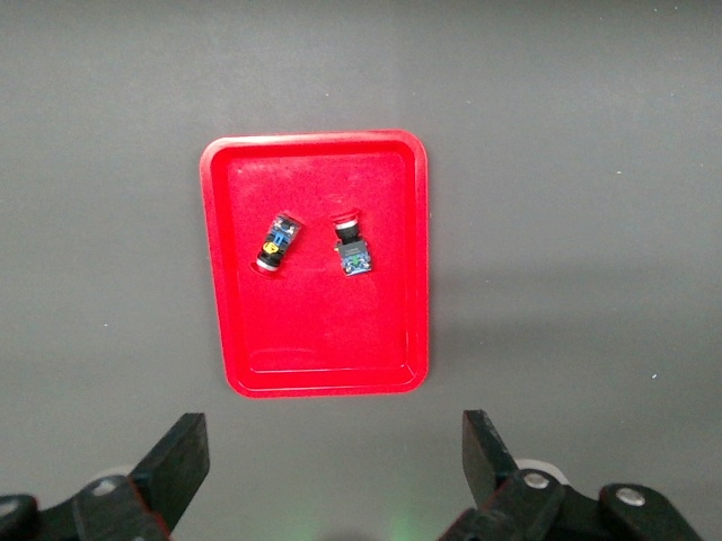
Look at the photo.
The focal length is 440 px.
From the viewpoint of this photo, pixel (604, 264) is 56.8 centimeters away.
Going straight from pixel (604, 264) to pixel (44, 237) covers 72.2 centimeters.
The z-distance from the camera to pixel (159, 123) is 52.0 centimeters.
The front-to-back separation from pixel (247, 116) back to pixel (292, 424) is 10.1 centimeters.
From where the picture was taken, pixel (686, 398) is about 61.6 centimeters away.
